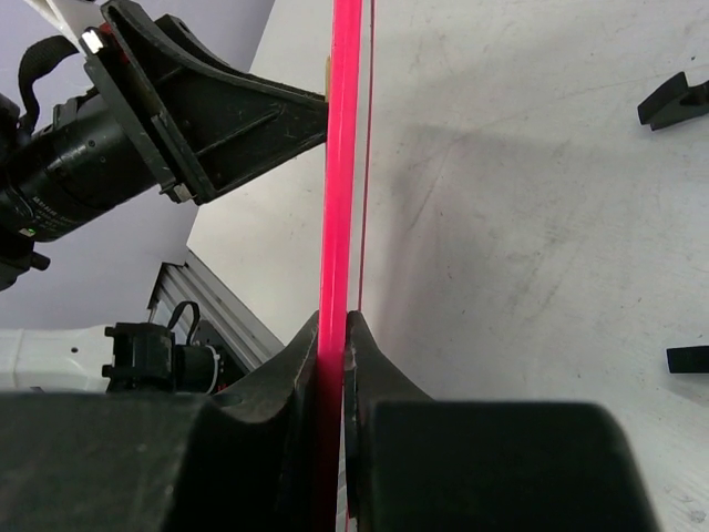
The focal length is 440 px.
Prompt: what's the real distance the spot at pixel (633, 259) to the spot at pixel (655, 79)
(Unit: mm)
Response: 119 mm

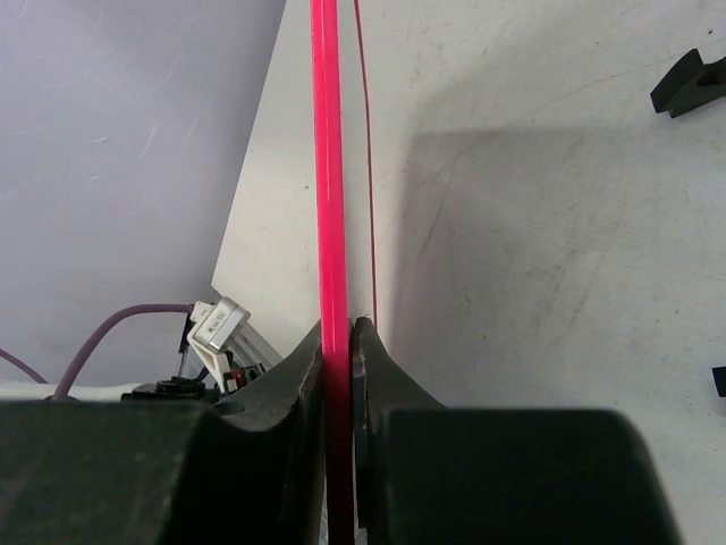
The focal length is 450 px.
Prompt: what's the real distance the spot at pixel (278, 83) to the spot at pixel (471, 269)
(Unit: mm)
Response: 520 mm

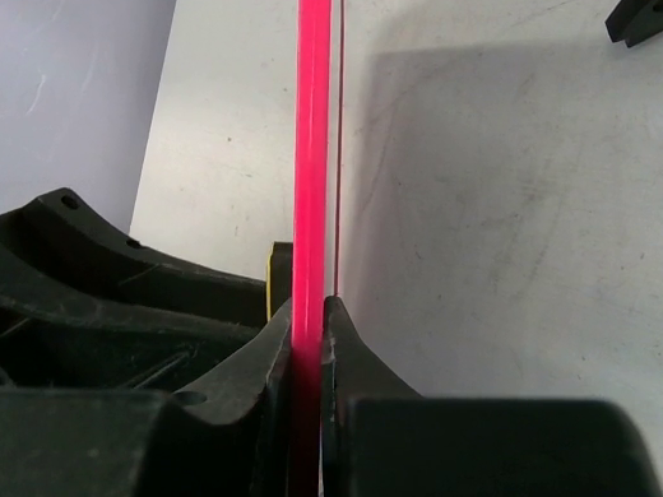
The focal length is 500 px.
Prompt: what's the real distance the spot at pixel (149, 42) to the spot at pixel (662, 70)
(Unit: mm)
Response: 713 mm

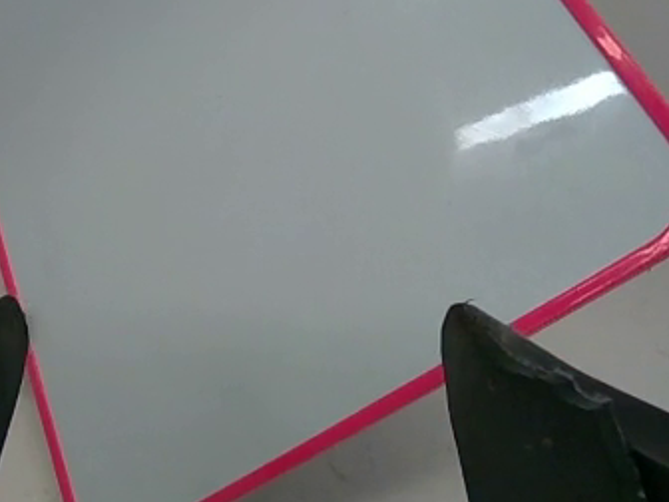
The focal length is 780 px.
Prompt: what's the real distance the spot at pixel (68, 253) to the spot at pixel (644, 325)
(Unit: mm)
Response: 290 mm

